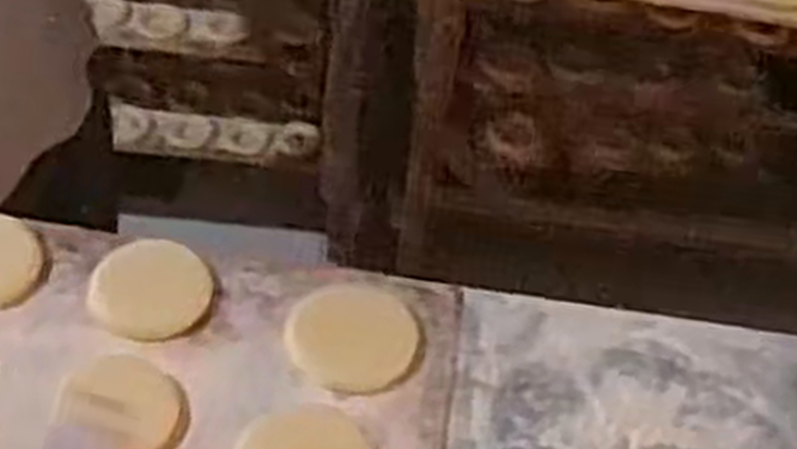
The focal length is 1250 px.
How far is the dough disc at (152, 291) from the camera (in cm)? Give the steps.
Edge pixels: (87, 291), (217, 291)
Real span ≈ 7.6 cm
Span in pixels = 217 − 87 = 130 px
Depth = focal length × real span ÷ span in pixels = 1250 × 7.6 ÷ 130 = 73.1 cm
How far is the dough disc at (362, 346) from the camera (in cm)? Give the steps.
Edge pixels: (284, 338), (424, 338)
Real span ≈ 8.1 cm
Span in pixels = 424 − 284 = 140 px
Depth = focal length × real span ÷ span in pixels = 1250 × 8.1 ÷ 140 = 72.3 cm
